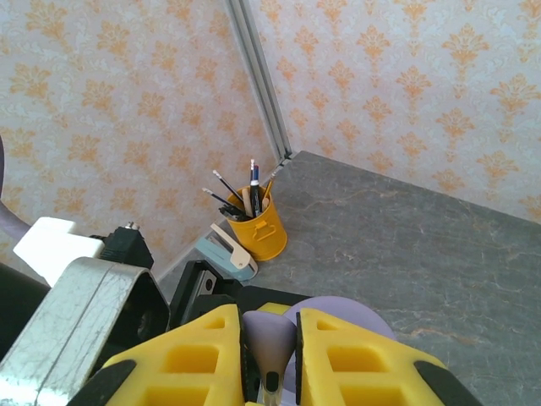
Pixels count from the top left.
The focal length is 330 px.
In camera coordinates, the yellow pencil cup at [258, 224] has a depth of twenty-three inches.
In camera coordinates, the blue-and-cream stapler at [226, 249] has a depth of twenty-six inches.
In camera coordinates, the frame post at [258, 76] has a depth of thirty inches.
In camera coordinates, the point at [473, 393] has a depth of sixteen inches.
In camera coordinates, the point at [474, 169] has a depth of twenty-two inches.
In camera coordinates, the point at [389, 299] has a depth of twenty-one inches.
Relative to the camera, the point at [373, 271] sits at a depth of twenty-two inches.
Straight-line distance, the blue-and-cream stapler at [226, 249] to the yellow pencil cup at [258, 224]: five inches.
